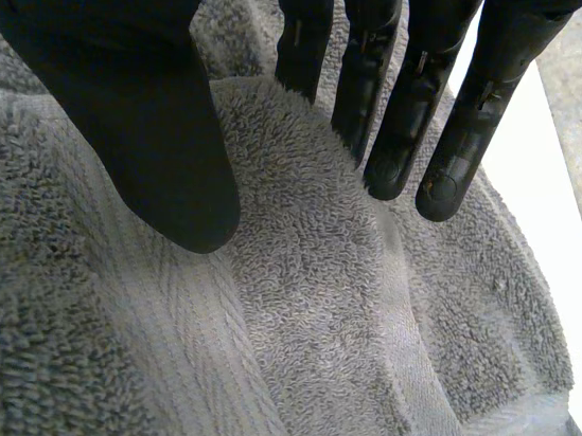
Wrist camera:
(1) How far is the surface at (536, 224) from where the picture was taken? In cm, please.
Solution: 38.0
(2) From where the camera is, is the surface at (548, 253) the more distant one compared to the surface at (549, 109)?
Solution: No.
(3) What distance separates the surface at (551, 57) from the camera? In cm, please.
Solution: 63.5
